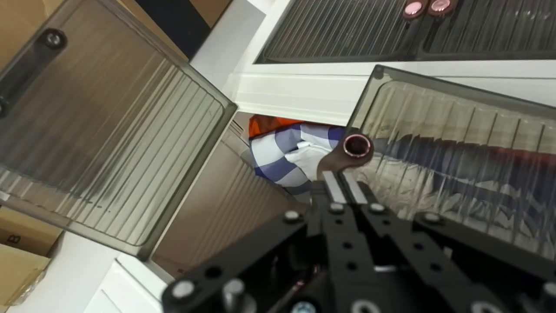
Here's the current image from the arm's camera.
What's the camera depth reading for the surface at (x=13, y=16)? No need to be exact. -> 33 inches
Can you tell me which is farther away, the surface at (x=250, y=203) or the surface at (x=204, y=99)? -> The surface at (x=250, y=203)
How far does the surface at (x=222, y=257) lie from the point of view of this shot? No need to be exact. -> 4 inches
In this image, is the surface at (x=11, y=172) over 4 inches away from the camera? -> Yes
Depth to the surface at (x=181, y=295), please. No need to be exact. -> 3 inches
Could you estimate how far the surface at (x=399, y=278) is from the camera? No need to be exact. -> 4 inches
